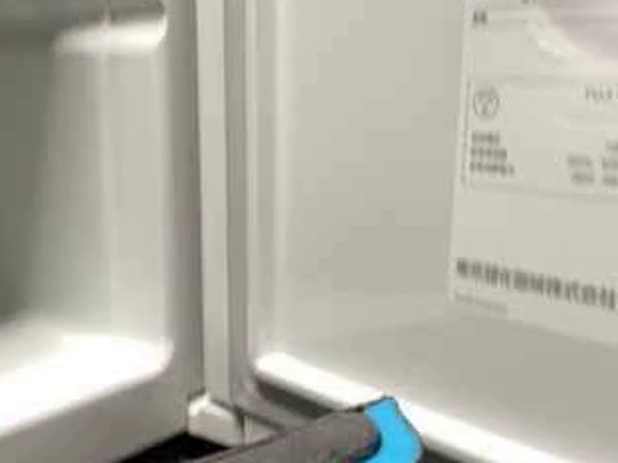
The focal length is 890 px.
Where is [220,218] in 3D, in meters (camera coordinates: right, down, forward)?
(-0.034, -0.005, 0.342)

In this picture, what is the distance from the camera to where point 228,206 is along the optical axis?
33.6 cm

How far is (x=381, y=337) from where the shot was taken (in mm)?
298

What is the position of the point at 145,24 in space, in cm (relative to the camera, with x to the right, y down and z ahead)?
(-6.1, -7.7, 33.9)

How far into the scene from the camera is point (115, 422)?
0.345m

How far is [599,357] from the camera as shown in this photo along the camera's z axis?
0.783ft

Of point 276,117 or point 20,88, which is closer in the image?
point 276,117

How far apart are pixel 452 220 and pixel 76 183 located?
18.8 cm

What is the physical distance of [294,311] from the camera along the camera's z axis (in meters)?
0.328

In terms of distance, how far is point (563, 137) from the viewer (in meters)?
0.235

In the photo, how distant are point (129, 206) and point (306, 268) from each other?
0.292 ft

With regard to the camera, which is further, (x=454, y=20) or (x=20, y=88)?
(x=20, y=88)

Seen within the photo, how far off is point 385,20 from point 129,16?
11.6cm

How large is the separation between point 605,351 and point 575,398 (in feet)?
0.058

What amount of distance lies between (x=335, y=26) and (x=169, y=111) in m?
0.082

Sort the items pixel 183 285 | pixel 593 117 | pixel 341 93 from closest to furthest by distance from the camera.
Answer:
pixel 593 117
pixel 341 93
pixel 183 285

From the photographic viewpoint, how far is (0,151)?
16.71 inches

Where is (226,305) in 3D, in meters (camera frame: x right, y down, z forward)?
(-0.032, 0.029, 0.348)

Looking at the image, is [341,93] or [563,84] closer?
[563,84]

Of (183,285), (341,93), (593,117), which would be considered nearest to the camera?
(593,117)

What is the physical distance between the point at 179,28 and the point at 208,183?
0.057 m

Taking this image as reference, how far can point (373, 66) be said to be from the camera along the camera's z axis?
0.279 m

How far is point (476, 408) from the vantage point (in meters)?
0.272
